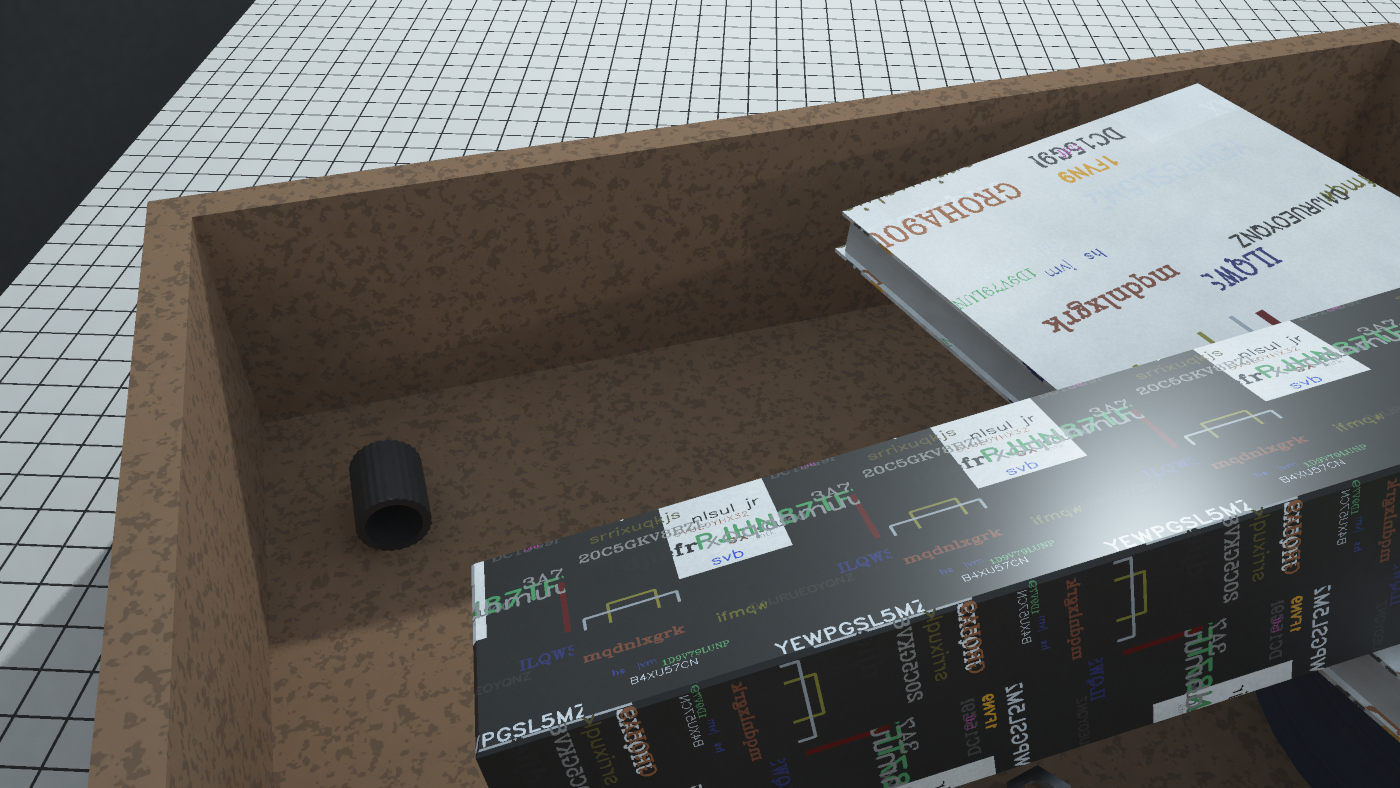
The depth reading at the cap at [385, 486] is 28.9 cm.
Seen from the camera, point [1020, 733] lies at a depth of 18.5 cm.
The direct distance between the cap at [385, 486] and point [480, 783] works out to 8.1 cm.
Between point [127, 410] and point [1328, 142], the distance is 38.8 cm.
